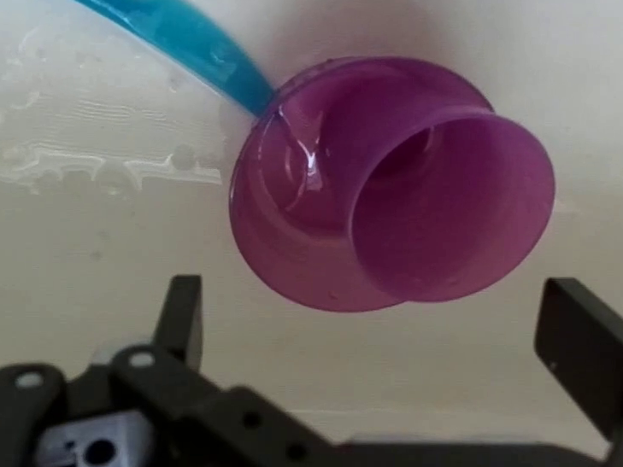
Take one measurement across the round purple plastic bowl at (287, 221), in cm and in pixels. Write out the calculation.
Physical size ≈ 13.2 cm
Edge pixels: (231, 184), (555, 184)
Size in pixels = 555 - 231 = 324 px
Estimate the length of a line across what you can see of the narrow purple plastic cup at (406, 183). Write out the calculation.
Physical size ≈ 13.2 cm
Edge pixels: (231, 187), (555, 180)
Size in pixels = √((555 - 231)² + (187 - 180)²) = 324 px
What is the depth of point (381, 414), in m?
0.40
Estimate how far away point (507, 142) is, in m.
0.25
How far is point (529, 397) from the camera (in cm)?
39.7
